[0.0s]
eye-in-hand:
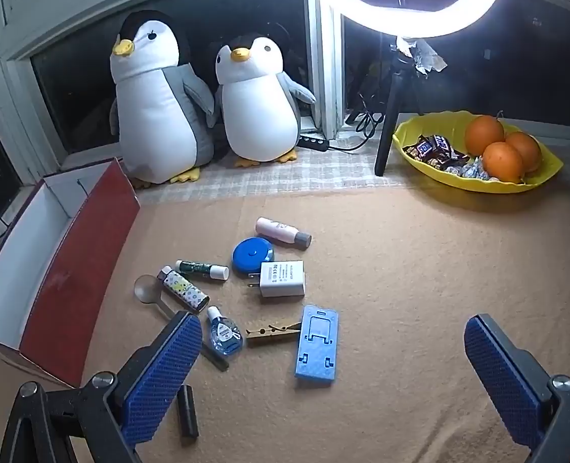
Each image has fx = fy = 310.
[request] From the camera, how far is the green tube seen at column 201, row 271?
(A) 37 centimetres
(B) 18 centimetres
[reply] A
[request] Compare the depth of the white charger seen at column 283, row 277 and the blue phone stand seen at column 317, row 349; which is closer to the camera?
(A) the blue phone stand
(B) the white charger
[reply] A
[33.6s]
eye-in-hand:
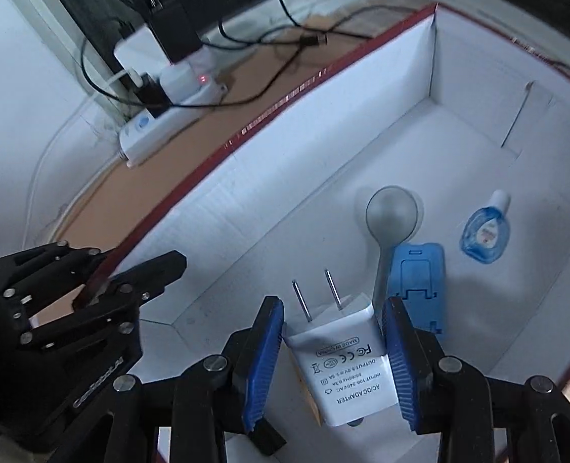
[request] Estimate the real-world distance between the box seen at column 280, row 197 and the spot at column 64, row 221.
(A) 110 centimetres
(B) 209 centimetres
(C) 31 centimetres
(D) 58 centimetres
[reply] C
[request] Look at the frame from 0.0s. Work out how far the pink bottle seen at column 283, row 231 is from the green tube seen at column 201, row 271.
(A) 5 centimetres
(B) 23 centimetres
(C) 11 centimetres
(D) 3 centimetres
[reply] C
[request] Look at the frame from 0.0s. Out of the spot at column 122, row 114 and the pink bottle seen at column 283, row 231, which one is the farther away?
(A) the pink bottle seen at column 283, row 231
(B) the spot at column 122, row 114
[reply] B
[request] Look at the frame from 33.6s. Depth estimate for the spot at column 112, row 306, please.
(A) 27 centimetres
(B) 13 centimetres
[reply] B
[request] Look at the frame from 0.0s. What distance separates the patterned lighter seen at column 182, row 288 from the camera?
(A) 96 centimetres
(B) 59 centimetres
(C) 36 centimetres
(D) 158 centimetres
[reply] C
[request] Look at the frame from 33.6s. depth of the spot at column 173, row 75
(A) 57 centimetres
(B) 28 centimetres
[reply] B
